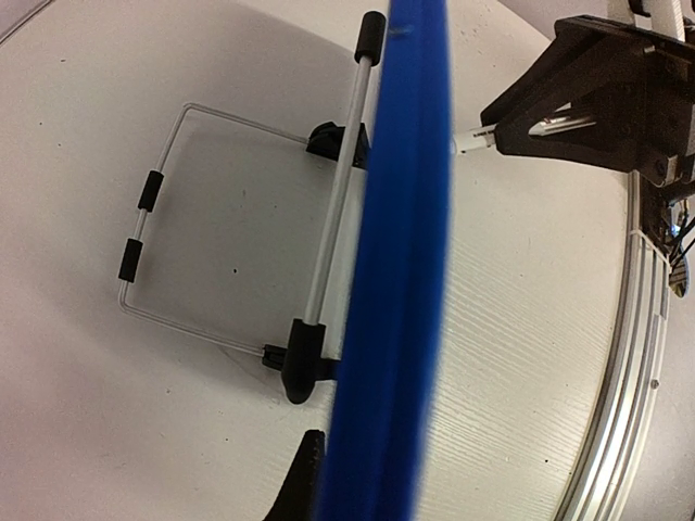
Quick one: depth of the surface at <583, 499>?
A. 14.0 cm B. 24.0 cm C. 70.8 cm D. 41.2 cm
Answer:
B. 24.0 cm
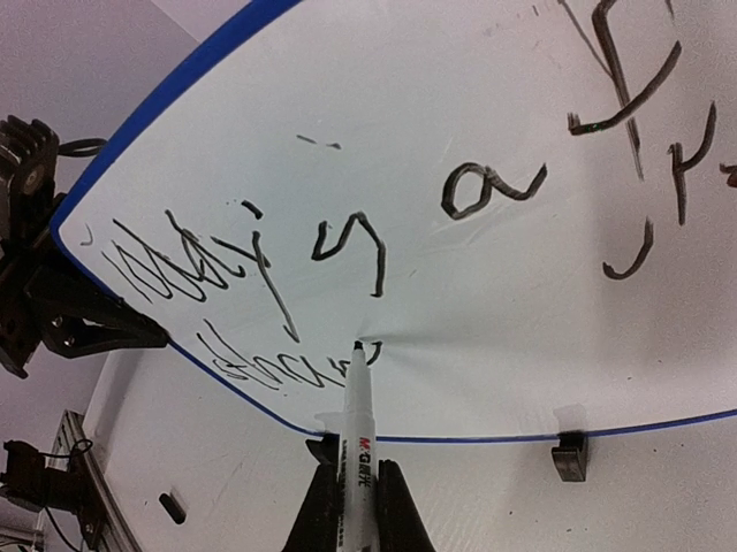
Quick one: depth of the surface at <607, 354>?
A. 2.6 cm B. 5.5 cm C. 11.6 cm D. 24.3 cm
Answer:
C. 11.6 cm
